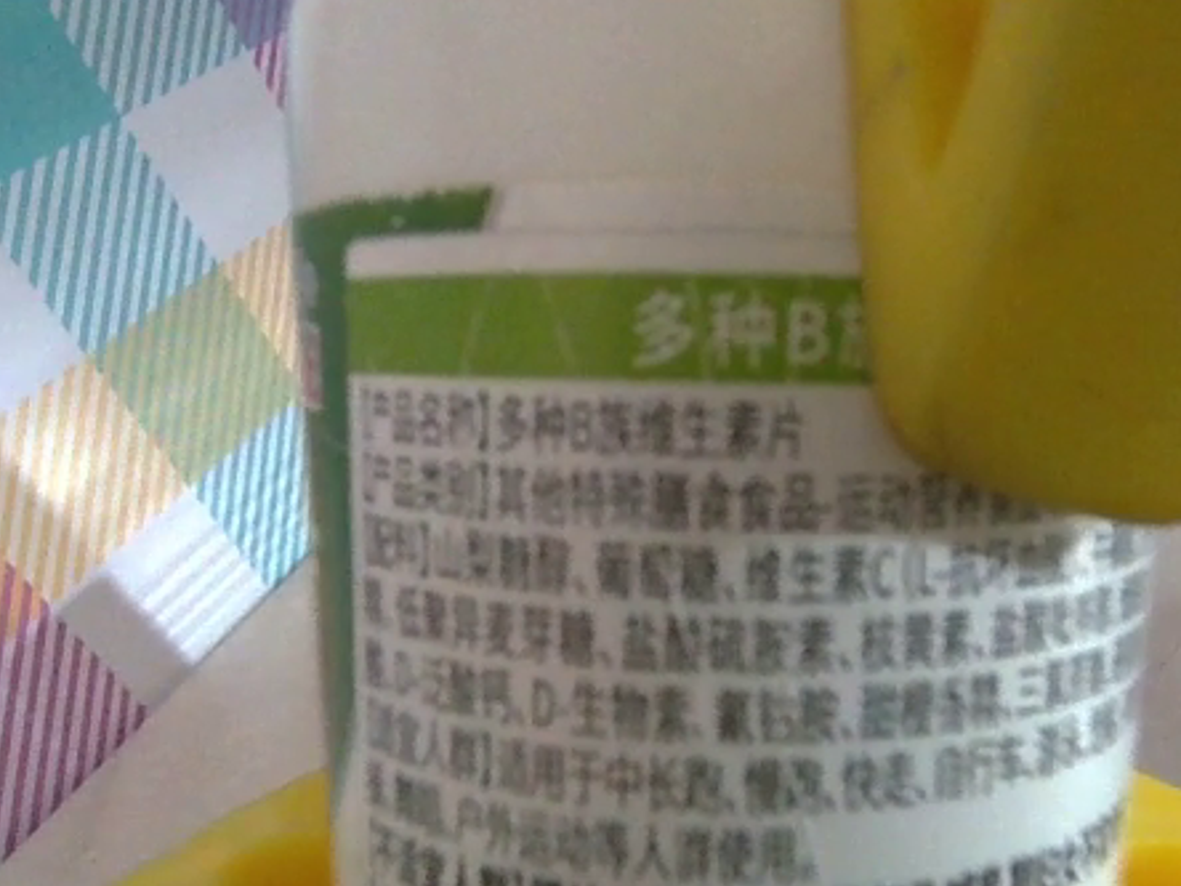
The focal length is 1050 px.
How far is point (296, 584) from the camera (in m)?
0.60
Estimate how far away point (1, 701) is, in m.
0.49
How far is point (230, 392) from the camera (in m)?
0.58
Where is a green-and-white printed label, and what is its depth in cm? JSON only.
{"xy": [738, 746], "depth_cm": 4.3}
